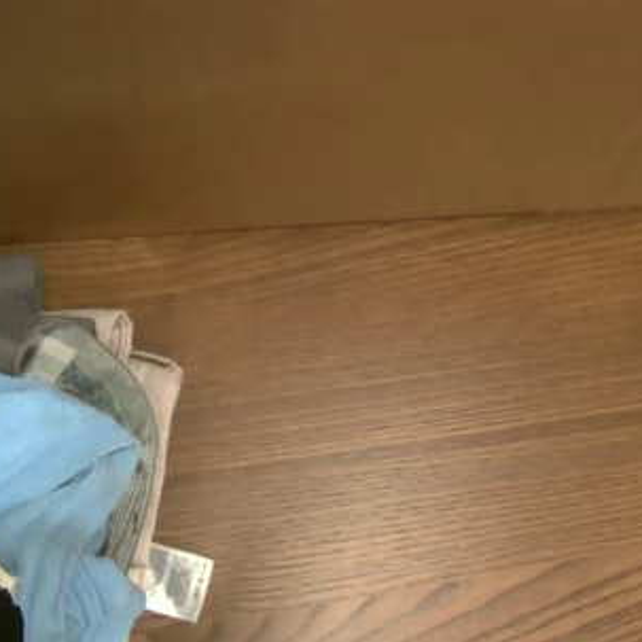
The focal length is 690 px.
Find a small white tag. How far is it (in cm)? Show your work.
Pixel: (172, 581)
Edge pixels: (159, 614), (178, 551)
Size in pixels = √((178 - 159)² + (614 - 551)²) = 66 px
Actual size ≈ 3.6 cm
Depth = focal length × actual size / size in pixels = 690 × 3.6 / 66 = 37.6 cm
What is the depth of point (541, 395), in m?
0.483
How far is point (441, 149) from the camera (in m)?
0.413
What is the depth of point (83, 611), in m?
0.290
